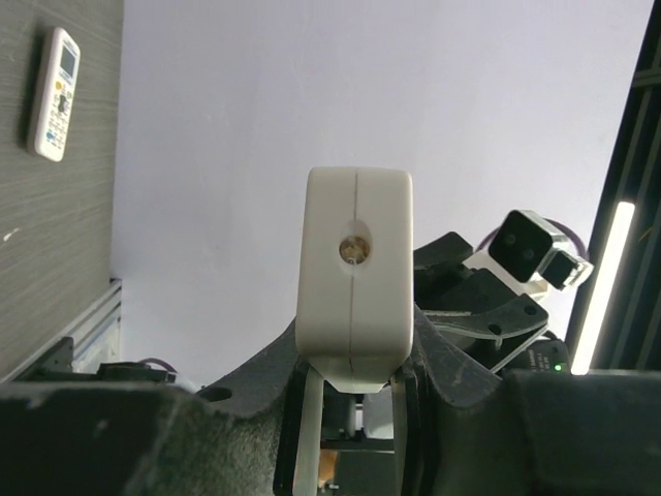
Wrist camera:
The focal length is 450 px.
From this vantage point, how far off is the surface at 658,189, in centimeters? 209 centimeters
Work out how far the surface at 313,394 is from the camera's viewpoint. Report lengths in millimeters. 104 millimeters
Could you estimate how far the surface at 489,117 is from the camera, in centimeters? 82 centimeters
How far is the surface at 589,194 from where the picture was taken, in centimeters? 89 centimeters
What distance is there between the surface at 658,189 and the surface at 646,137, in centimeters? 30 centimeters
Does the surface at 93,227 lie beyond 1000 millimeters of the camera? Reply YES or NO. NO
